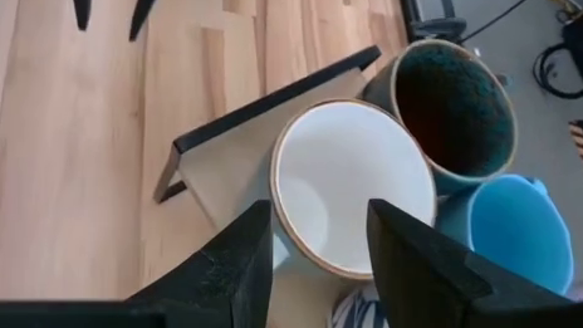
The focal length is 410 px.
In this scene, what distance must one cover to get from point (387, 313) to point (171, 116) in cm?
41.1

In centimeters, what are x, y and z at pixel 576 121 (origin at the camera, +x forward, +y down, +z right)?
(214.9, -22.7, 150.5)

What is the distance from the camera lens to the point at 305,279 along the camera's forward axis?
1.018ft

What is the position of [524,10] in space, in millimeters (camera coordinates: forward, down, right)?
(2319, -887, 1348)

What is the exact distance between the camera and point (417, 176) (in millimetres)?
227

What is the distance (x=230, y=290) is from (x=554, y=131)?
2419 mm

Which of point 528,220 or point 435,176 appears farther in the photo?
point 528,220

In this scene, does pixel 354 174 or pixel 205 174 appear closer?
pixel 354 174

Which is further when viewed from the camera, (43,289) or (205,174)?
(43,289)

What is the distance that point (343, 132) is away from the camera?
0.219 metres

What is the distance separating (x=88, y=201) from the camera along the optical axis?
1.328 feet

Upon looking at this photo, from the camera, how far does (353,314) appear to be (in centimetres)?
26.1

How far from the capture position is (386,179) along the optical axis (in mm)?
221

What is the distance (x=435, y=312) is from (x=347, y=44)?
55.7cm

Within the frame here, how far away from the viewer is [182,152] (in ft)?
0.907

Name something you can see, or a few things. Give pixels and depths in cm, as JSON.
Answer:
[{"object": "dark mug", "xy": [452, 104], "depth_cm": 29.9}, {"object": "blue mug", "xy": [515, 231], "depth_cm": 30.3}, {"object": "white mug", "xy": [346, 185], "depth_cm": 21.6}]

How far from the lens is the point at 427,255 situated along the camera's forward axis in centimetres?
7.4

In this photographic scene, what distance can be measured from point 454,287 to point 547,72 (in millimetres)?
2577
